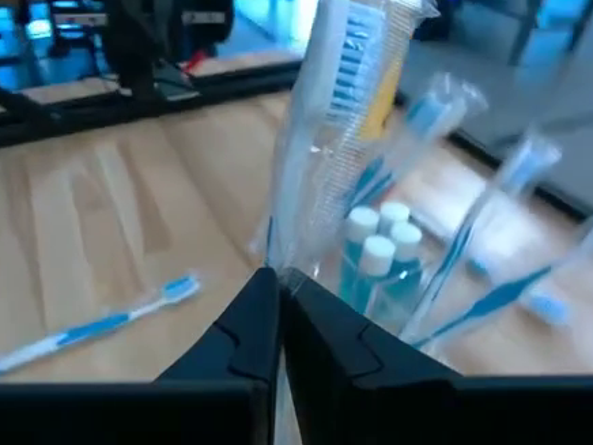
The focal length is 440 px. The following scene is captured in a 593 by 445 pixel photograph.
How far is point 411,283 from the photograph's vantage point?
34.2cm

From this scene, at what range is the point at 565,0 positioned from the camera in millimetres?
3197

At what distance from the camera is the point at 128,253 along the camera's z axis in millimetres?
421

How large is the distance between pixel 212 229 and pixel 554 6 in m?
3.619

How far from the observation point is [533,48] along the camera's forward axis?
3.155m

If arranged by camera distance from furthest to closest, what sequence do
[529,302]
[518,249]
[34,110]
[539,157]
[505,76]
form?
1. [505,76]
2. [34,110]
3. [518,249]
4. [529,302]
5. [539,157]

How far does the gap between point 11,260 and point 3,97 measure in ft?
0.826

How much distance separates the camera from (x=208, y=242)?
0.442 meters

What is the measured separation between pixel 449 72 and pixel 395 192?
2602mm

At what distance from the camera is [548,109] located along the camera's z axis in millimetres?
2545

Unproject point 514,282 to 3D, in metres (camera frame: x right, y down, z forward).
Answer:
(0.192, 0.053, 0.419)

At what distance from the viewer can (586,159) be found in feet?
7.173

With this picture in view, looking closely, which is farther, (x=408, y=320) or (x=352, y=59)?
(x=408, y=320)

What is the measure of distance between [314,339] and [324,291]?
18mm

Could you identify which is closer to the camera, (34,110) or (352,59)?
(352,59)

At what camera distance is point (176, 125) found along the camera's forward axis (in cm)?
60.6

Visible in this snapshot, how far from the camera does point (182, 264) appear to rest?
416mm

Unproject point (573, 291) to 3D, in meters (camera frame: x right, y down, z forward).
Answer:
(0.249, 0.063, 0.433)

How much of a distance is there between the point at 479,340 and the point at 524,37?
325.5 cm

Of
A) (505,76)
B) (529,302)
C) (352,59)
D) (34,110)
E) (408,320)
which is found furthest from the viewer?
(505,76)

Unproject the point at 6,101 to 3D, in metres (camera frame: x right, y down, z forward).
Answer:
(-0.373, -0.156, 0.524)

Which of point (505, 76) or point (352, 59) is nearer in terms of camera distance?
point (352, 59)

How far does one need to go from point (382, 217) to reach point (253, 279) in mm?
255
